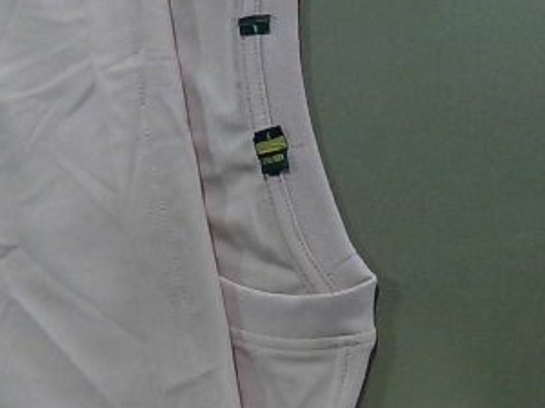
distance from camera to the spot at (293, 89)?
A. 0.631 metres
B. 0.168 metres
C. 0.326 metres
C
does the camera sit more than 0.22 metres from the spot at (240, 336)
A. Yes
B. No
A
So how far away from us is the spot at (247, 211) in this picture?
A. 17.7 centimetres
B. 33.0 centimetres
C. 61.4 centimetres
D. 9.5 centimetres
B
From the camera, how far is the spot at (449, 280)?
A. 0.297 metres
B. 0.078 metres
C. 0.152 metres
A
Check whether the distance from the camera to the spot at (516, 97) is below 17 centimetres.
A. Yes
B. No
B
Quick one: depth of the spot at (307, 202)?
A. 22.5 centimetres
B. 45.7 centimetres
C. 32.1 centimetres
C
